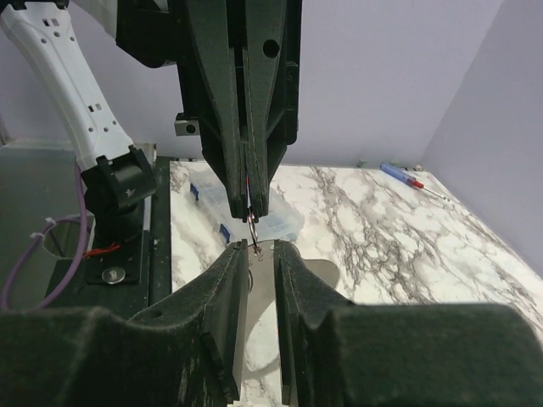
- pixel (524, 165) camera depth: 70 cm
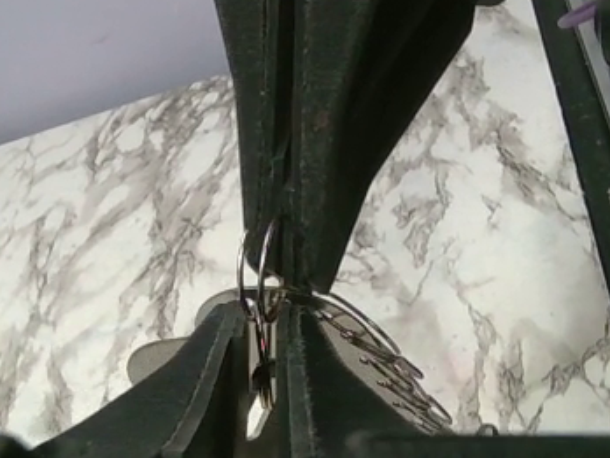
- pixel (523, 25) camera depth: 62 cm
